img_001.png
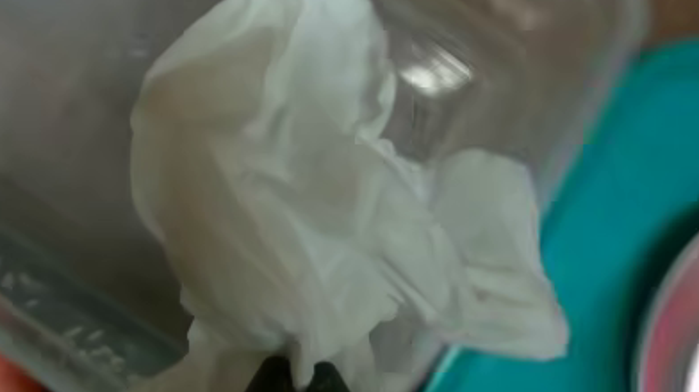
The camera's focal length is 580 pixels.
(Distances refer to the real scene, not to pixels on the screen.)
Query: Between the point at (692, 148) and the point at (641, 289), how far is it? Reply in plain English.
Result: The point at (641, 289) and the point at (692, 148) are 0.068 metres apart.
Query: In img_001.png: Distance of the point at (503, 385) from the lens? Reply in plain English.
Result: The distance from the camera to the point at (503, 385) is 0.261 metres.
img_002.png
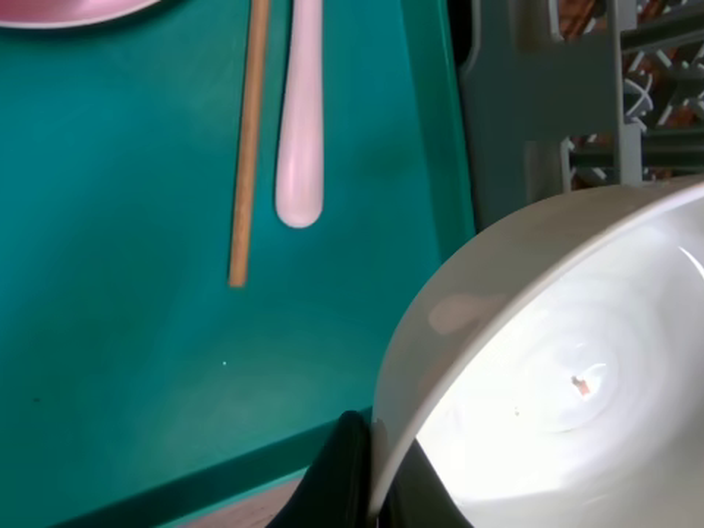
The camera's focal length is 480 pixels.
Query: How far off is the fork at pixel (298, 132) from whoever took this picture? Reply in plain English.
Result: In camera coordinates, the fork at pixel (298, 132) has a depth of 0.210 metres.
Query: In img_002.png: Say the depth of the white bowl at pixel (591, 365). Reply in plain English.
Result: Measured from the camera, the white bowl at pixel (591, 365) is 0.114 metres away.
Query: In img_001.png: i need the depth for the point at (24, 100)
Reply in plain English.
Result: The point at (24, 100) sits 0.242 metres from the camera.
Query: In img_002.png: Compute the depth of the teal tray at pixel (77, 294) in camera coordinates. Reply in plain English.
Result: The z-distance from the camera to the teal tray at pixel (77, 294) is 0.205 metres.
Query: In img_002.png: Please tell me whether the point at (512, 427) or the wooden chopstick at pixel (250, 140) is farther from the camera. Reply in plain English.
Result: Of the point at (512, 427) and the wooden chopstick at pixel (250, 140), the camera is farther from the wooden chopstick at pixel (250, 140).
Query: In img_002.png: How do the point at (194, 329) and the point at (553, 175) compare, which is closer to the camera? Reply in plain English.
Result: The point at (194, 329) and the point at (553, 175) differ in depth, and the closer of them is the point at (553, 175).
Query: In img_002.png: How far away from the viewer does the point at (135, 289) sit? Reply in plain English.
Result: The distance from the camera to the point at (135, 289) is 0.211 metres.
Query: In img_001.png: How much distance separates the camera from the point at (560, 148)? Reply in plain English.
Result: The point at (560, 148) is at a depth of 0.252 metres.
